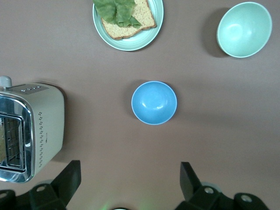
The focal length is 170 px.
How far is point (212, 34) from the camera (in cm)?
49.5
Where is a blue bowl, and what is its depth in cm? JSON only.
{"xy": [154, 102], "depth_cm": 55.3}
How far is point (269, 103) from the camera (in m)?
0.537
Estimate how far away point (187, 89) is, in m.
0.543
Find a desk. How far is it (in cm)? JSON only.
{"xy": [88, 65], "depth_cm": 54.0}
